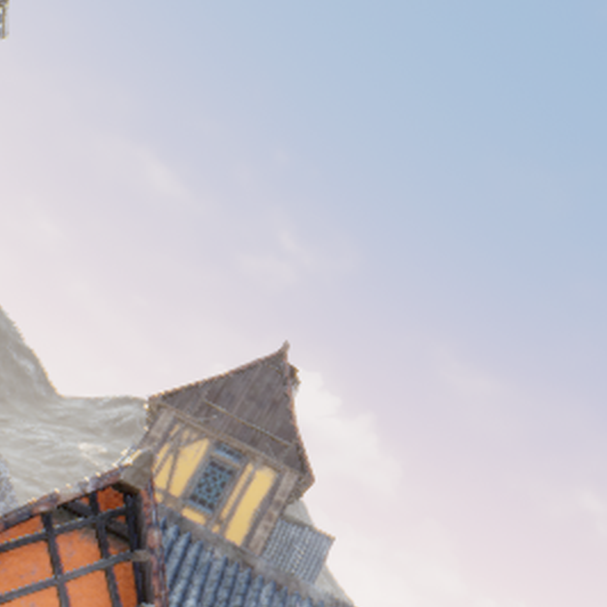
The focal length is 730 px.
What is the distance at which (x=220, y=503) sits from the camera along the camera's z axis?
65.3 ft

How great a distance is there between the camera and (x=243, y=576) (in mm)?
9870

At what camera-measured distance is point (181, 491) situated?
19.9 meters

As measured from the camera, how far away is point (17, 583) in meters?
6.95

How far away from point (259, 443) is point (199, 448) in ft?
5.22

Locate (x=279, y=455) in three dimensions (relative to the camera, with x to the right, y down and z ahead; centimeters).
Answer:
(-45, 424, 2072)

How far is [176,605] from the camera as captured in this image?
8.95m

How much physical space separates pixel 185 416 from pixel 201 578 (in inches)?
448

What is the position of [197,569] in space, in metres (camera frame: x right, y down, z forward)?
(-1.22, 3.36, 9.58)

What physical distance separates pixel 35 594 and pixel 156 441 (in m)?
13.4

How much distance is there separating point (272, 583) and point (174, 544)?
1.43m

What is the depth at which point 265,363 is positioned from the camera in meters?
21.7

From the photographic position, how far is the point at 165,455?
66.0 feet

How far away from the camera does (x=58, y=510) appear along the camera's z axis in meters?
7.21

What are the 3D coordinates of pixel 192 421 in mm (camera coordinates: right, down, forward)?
(-2756, 3202, 20559)

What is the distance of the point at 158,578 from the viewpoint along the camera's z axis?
6.58 meters
